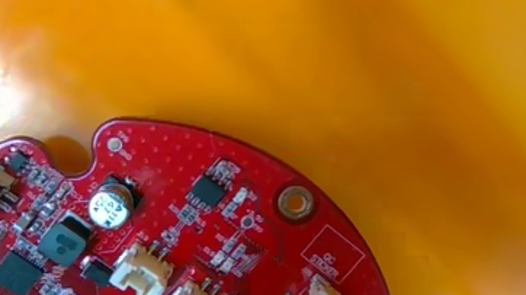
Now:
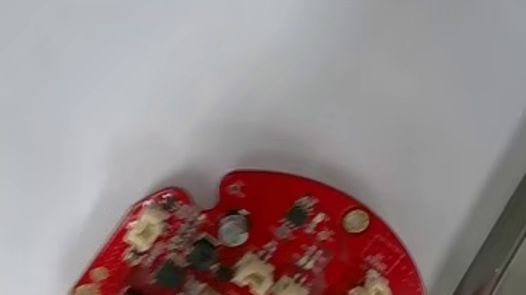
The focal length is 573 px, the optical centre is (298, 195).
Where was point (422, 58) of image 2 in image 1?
out of view
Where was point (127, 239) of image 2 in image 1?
out of view
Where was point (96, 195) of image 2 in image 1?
out of view
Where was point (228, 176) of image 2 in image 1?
moved
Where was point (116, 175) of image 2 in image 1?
out of view
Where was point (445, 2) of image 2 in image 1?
out of view
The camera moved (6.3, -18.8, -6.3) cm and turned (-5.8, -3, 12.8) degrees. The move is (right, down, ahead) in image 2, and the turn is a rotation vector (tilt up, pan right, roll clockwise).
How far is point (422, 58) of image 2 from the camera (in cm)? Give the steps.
In image 1: out of view, so can't triangulate
Estimated depth ≈ 15.3 cm
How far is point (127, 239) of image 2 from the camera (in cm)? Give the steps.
In image 1: out of view, so can't triangulate
Estimated depth ≈ 13.4 cm
